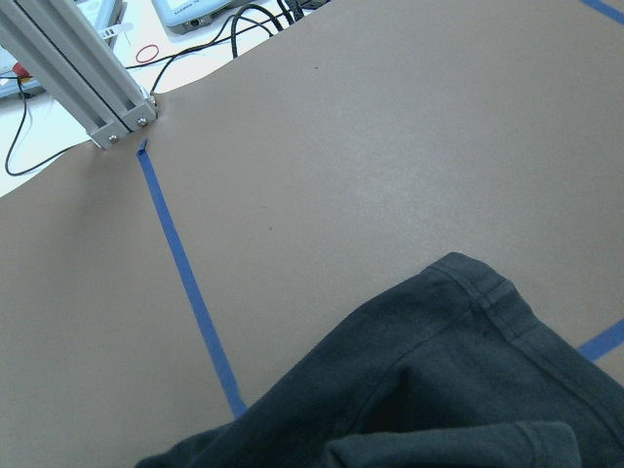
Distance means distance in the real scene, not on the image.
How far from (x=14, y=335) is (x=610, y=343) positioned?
0.427 meters

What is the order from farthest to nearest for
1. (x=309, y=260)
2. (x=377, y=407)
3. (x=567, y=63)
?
1. (x=567, y=63)
2. (x=309, y=260)
3. (x=377, y=407)

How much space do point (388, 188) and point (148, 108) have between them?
0.828 feet

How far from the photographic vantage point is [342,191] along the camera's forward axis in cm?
34.9

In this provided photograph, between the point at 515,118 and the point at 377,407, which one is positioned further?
the point at 515,118

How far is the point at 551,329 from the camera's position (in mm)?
255

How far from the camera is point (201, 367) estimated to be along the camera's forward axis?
1.007ft

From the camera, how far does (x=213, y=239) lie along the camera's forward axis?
1.183ft

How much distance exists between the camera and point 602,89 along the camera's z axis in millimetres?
330

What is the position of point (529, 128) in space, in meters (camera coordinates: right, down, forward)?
(0.159, -0.077, 0.331)

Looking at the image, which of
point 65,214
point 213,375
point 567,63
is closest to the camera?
point 213,375

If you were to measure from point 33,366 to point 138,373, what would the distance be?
0.098 metres

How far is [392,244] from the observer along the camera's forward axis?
1.034 ft

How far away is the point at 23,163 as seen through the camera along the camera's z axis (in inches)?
26.29

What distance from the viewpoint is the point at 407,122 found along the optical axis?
366 millimetres

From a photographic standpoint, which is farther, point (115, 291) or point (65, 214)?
point (65, 214)

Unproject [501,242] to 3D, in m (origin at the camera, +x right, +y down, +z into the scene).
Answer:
(0.123, 0.006, 0.294)

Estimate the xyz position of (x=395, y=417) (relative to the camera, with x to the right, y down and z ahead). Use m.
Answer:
(0.045, 0.101, 0.245)

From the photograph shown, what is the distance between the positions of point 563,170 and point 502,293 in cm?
10.7

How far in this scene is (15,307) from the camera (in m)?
0.383

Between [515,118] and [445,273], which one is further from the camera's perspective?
[515,118]

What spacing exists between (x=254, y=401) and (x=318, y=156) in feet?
0.642

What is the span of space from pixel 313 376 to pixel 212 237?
0.495 feet
